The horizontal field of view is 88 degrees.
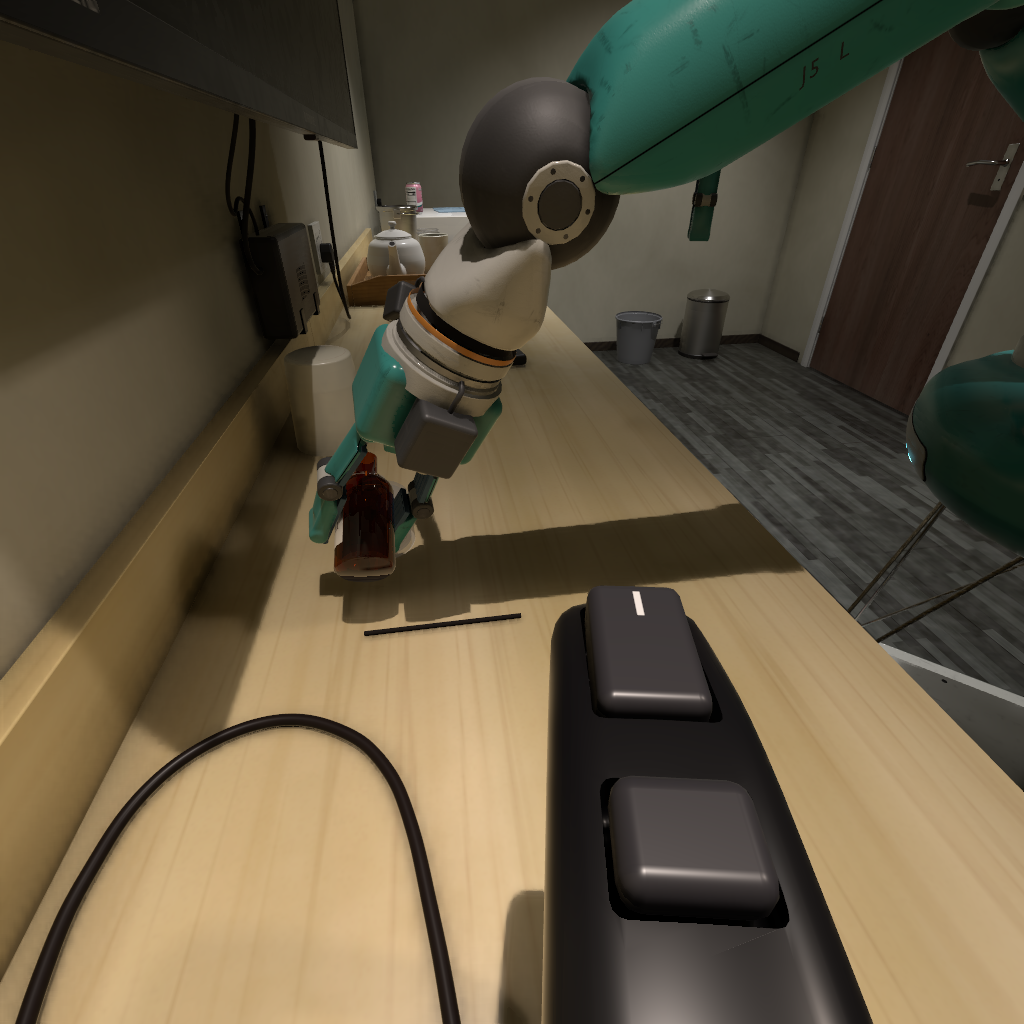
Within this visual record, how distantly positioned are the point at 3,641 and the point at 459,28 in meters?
3.279

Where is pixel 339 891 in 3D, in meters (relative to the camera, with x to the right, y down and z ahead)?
(-0.075, 0.164, 0.226)

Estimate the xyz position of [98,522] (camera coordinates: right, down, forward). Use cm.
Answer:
(-25.0, 0.6, 31.7)

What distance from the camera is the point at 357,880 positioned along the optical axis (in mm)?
230

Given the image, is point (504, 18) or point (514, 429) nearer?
point (514, 429)

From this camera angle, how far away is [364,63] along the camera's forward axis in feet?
8.271

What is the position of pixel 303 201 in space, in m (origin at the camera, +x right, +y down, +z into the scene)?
(-0.388, -0.577, 0.974)

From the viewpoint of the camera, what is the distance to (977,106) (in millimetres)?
2090

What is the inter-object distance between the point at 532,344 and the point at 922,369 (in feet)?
7.928

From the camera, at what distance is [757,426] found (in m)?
2.444

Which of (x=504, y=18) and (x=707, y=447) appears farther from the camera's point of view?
(x=504, y=18)

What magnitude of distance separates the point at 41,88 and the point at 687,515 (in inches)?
20.55

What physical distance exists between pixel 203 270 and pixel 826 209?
346.9cm

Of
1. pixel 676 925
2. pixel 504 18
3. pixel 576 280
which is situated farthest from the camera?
pixel 576 280

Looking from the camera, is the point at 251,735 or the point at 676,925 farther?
the point at 251,735

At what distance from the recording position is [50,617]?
272mm

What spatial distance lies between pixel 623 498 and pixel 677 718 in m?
0.420

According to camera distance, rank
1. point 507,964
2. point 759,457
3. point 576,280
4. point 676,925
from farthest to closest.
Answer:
point 576,280 > point 759,457 > point 507,964 > point 676,925

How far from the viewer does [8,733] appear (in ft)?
0.711

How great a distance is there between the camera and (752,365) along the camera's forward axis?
10.488 ft

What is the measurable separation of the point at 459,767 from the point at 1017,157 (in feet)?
9.689

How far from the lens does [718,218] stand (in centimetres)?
314.6

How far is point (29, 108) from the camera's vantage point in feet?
0.953
